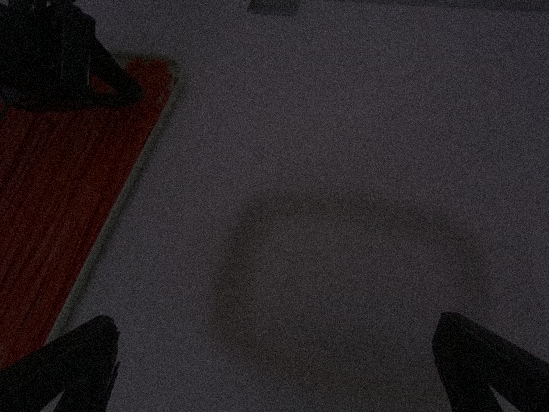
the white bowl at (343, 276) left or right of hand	right
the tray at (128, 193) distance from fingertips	11.0 in
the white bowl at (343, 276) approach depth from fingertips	5.7 in
